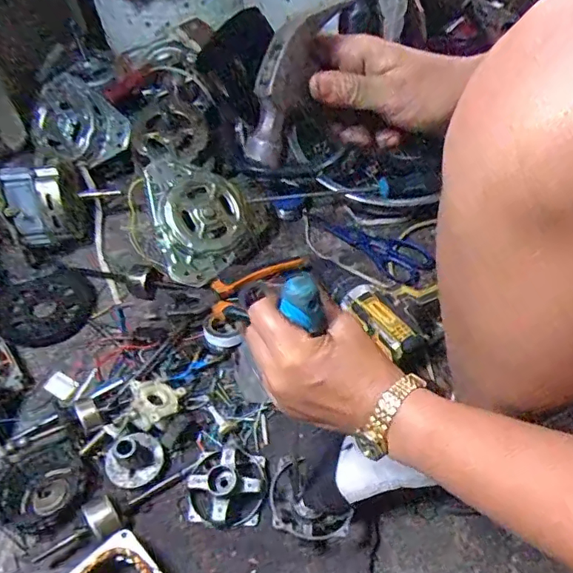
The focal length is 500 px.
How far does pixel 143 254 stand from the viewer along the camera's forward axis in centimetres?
77.6

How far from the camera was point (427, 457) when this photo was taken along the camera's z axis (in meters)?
0.297

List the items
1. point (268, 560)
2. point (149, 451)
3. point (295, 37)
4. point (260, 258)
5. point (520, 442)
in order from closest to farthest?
1. point (520, 442)
2. point (295, 37)
3. point (268, 560)
4. point (149, 451)
5. point (260, 258)

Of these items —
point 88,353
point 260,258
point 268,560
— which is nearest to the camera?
point 268,560

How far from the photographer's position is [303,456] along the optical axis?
0.499 metres

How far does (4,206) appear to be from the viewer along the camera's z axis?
2.205 ft

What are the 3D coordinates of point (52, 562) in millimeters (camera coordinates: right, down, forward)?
(-226, 268, 487)

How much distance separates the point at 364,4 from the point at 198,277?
1.273ft

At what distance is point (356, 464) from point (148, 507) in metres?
0.224

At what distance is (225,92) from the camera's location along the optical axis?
2.719 feet

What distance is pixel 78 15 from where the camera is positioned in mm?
811

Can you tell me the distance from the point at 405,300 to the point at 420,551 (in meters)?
0.291

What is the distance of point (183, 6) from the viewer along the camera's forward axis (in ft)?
2.767

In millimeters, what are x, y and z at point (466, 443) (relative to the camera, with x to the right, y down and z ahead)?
(107, 93, 283)

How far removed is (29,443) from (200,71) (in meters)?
0.577

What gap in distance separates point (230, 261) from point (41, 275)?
258 millimetres

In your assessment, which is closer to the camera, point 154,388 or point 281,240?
point 154,388

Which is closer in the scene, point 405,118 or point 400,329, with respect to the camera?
point 405,118

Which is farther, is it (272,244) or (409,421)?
(272,244)

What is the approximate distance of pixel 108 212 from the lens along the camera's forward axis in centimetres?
79.1

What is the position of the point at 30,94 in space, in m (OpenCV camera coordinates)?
(-0.345, -0.258, 0.746)

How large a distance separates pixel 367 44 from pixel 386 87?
32 millimetres

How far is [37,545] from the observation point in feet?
1.660
